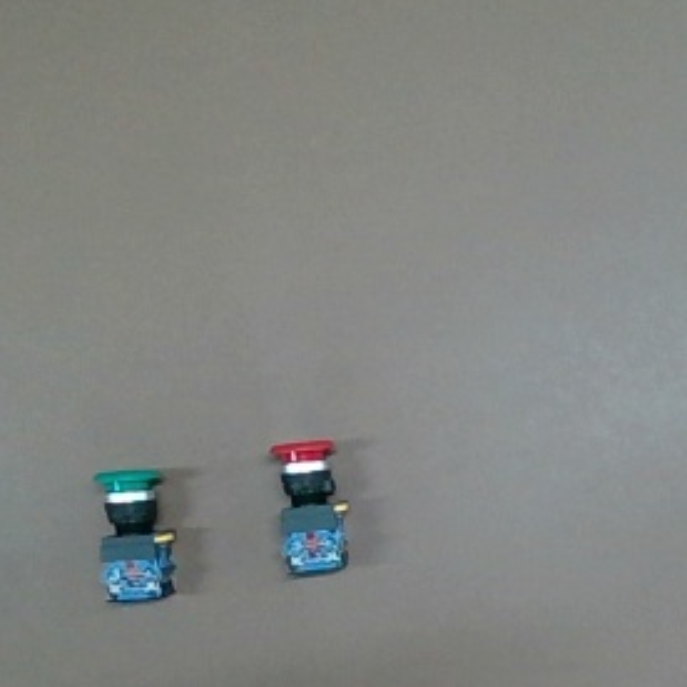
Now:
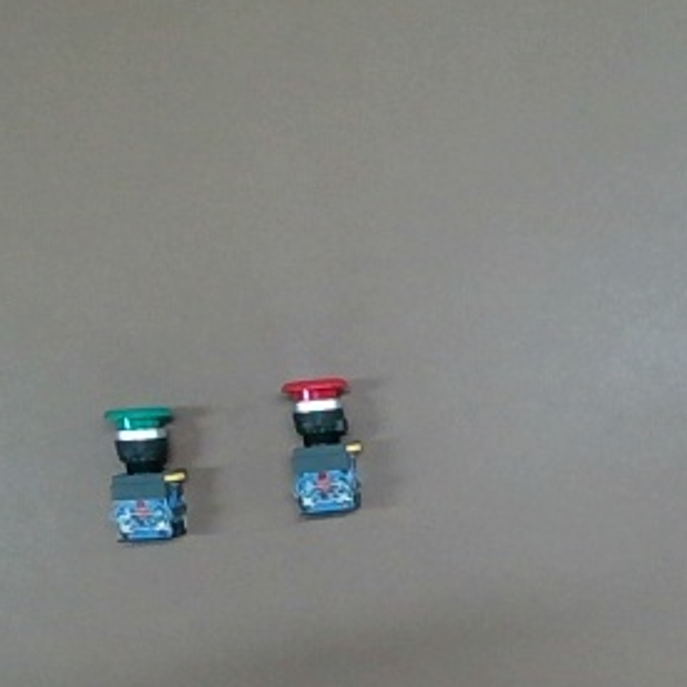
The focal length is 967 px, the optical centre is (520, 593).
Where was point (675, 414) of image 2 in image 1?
[655, 471]
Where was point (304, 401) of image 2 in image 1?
[292, 463]
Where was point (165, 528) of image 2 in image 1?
[154, 589]
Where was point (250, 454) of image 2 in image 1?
[238, 514]
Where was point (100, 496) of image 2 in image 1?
[90, 558]
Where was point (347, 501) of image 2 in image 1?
[334, 560]
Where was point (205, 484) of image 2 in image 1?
[194, 544]
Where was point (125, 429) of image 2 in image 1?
[115, 491]
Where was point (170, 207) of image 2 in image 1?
[159, 275]
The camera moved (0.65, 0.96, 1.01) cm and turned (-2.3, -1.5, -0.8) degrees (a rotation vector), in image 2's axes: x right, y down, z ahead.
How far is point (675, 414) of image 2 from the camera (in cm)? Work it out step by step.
Same point in image 1: (655, 471)
Lens distortion: small
Corrected for the turn = (655, 471) rotated by (2.3, 1.5, 0.8) degrees = (684, 433)
Shift in y = 433 − 414 = 19 px
Pixels from centre = 433 − 593 = -160 px
Depth = (focal length × move down − pixels from centre × move ahead) ÷ shift = (967 × 0.96 − (-160) × 1.01) ÷ 19 = (928.32 − (-161.6)) ÷ 19 = 1089.92 ÷ 19 = 57.4 cm
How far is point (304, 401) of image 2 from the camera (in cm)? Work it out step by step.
Same point in image 1: (292, 463)
Lens distortion: small
Corrected for the turn = (292, 463) rotated by (2.3, 1.5, 0.8) degrees = (319, 421)
Shift in y = 421 − 401 = 20 px
Pixels from centre = 421 − 593 = -172 px
Depth = (focal length × move down − pixels from centre × move ahead) ÷ shift = (967 × 0.96 − (-172) × 1.01) ÷ 20 = (928.32 − (-173.72)) ÷ 20 = 1102.04 ÷ 20 = 55.1 cm
